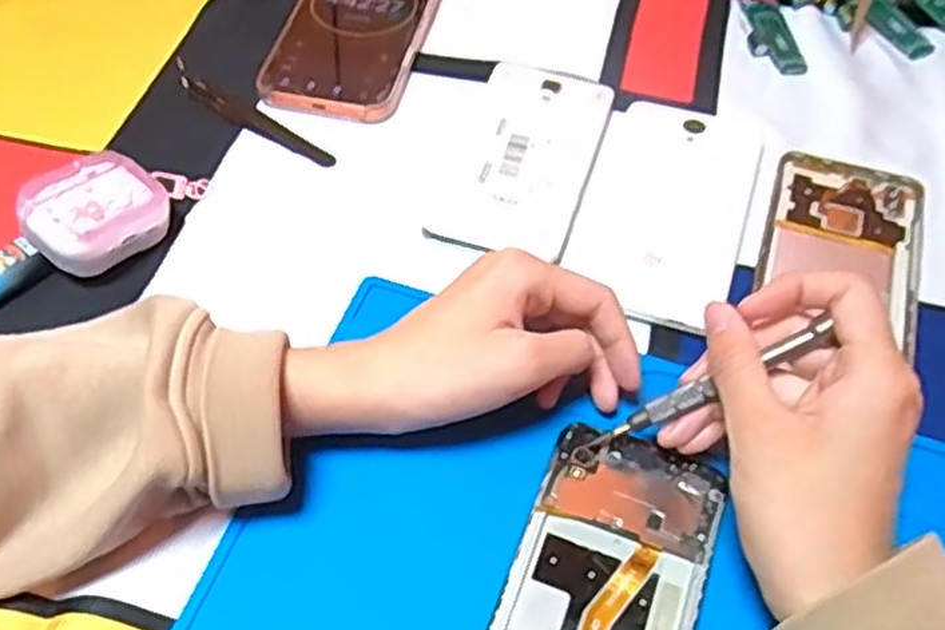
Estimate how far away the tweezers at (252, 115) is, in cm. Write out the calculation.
Edges: (174, 65), (332, 167)
Actual span parallel to the image plane ≈ 10.8 cm
Apparent span = √((332 − 174)² + (167 − 65)²) = 188 px
Focal length ≈ 840 px
Depth = focal length × actual span ÷ apparent span = 840 × 10.8 ÷ 188 = 48.3 cm
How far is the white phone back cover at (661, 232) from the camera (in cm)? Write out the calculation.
Edges: (692, 111), (636, 319)
Actual span parallel to the image plane ≈ 11.2 cm
Apparent span = √((692 − 636)² + (319 − 111)²) = 215 px
Depth = focal length × actual span ÷ apparent span = 840 × 11.2 ÷ 215 = 43.8 cm
